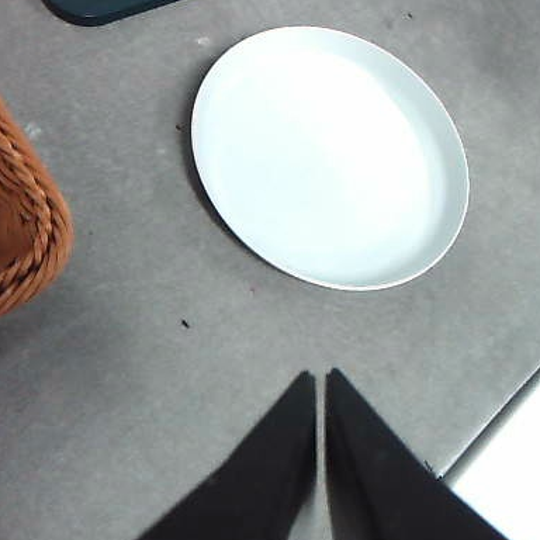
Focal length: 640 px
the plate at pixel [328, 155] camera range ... 41.9 cm
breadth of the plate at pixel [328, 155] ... 18.9 cm
